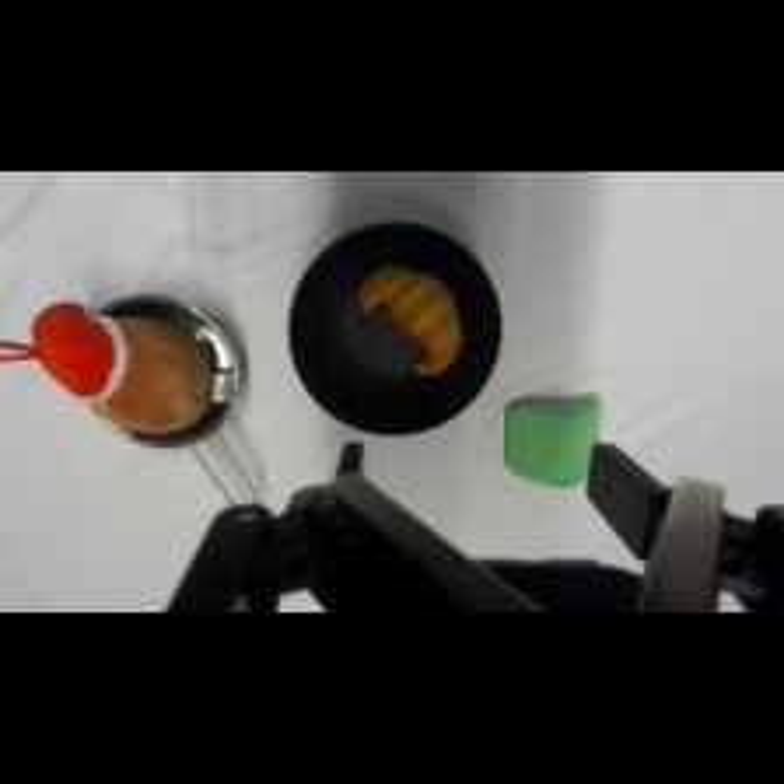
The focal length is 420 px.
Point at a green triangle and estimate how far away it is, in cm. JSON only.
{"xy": [551, 439], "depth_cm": 41.0}
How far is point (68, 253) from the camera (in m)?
0.378
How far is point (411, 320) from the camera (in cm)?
38.0
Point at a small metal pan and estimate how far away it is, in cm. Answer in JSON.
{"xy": [208, 358], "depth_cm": 39.3}
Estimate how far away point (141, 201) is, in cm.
36.9
